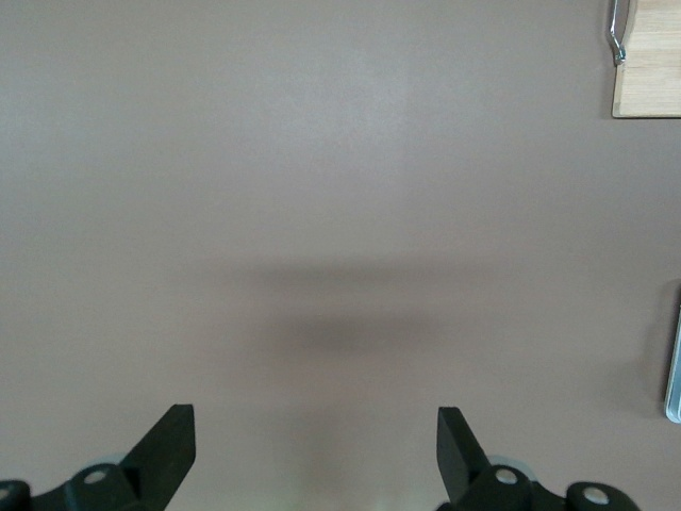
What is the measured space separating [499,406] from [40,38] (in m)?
0.776

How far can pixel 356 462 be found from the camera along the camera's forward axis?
612 mm

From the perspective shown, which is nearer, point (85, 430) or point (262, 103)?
point (262, 103)

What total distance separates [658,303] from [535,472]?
0.294 m

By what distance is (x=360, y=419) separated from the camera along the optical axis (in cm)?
59.8

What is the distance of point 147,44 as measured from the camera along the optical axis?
0.510m

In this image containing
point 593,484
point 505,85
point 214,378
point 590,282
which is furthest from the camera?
point 214,378

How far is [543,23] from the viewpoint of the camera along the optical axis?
488 mm

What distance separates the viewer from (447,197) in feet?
1.746

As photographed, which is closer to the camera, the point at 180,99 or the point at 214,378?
the point at 180,99

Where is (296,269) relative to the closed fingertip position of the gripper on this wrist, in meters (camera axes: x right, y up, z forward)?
(-0.054, 0.049, 0.395)

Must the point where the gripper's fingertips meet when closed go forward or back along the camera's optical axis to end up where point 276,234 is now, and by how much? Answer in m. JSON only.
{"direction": "forward", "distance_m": 0.386}

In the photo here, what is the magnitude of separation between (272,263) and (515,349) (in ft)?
1.162

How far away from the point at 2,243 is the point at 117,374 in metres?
0.240

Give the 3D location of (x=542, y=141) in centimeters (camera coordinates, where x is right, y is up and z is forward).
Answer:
(24.9, 14.9, 51.4)

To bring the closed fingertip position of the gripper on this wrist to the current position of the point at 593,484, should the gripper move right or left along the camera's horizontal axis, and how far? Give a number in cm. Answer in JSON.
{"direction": "right", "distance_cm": 7.1}

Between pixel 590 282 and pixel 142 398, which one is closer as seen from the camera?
pixel 590 282

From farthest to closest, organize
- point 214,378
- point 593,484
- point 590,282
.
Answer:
1. point 214,378
2. point 590,282
3. point 593,484

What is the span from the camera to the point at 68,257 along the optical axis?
568mm

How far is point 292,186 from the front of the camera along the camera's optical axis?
53.7cm

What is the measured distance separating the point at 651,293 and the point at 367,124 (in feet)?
1.438

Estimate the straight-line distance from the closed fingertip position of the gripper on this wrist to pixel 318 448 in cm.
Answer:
49.7

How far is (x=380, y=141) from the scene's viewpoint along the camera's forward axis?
0.522 metres

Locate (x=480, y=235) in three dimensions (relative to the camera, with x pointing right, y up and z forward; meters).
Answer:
(0.179, 0.032, 0.540)

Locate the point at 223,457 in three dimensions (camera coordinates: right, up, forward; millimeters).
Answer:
(-181, -298, 620)

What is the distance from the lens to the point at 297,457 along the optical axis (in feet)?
2.017

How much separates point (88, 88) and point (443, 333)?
22.25 inches
